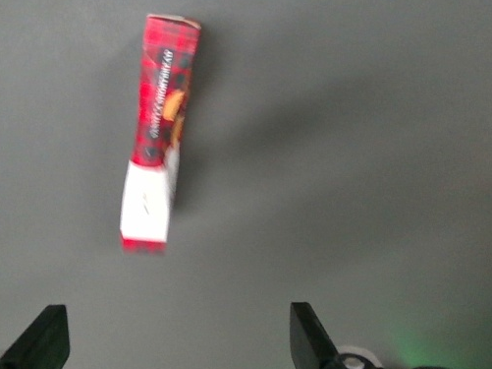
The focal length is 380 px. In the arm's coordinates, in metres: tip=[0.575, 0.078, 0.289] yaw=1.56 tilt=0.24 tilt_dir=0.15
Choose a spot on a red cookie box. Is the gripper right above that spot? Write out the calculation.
Red cookie box: at (160, 163)
Spot straight below the gripper: (181, 136)
Error right in the image ≈ -0.020 m
Error up in the image ≈ -0.015 m
Image right, in the arm's axes = (cos(yaw), sin(yaw)) = (cos(1.56), sin(1.56)) = (0.011, 1.000)
Image up, in the arm's axes = (-sin(yaw), cos(yaw)) = (-1.000, 0.011)
Move = error right × image right + error up × image up = -0.020 × (0.011, 1.000) + (-0.015) × (-1.000, 0.011) = (0.015, -0.020) m
New position = tip + move = (0.575, 0.078) + (0.015, -0.020) = (0.590, 0.058) m
Distance to move = √(0.015² + (-0.020)²) = 0.025 m
Lined up (within 0.02 m)? 0.025 ≥ 0.02, so no
